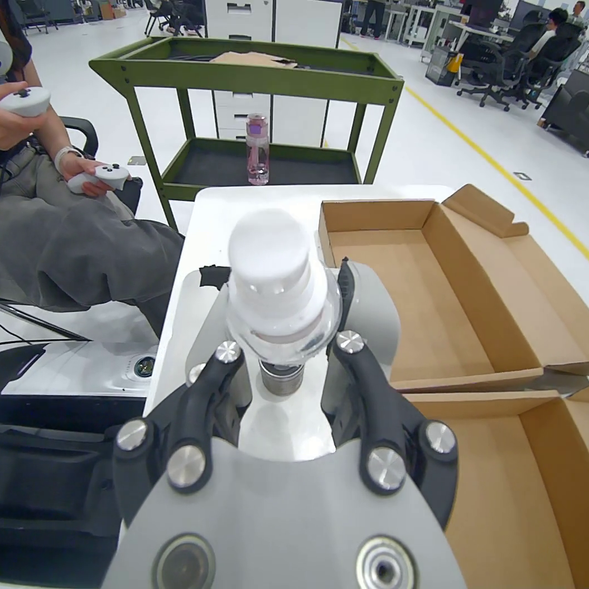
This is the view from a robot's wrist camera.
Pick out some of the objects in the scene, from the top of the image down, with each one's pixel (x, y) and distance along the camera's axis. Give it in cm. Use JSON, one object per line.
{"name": "black office chair", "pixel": [540, 75], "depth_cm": 302.4}
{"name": "green utility cart", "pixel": [363, 79], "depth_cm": 59.4}
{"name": "white filing cabinet", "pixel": [294, 120], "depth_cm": 185.1}
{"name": "pink water bottle", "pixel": [257, 138], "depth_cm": 81.9}
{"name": "metal cylinder", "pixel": [280, 380], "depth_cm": 27.9}

